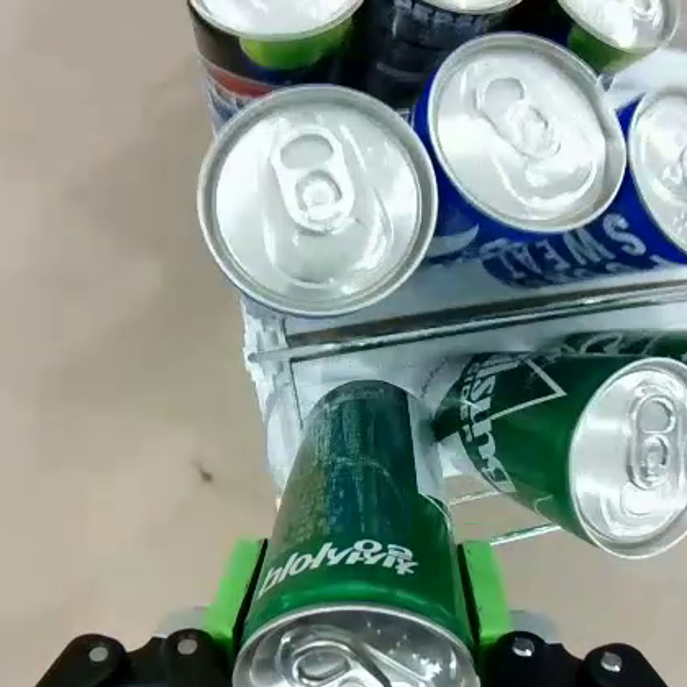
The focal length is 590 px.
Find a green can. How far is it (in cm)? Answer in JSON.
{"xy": [353, 664], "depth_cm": 9.8}
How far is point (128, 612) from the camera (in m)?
0.270
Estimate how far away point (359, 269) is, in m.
0.122
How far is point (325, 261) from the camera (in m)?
0.122
